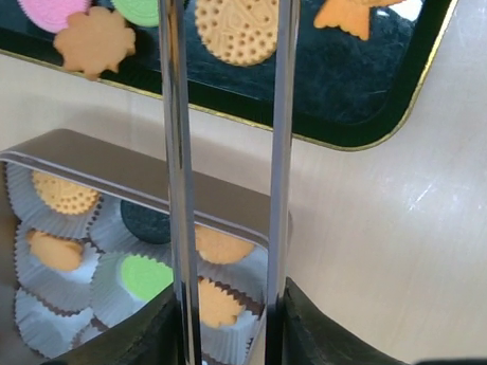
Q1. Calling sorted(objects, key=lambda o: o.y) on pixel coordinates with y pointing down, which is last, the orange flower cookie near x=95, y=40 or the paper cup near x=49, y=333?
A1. the paper cup

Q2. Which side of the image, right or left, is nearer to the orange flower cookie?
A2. left

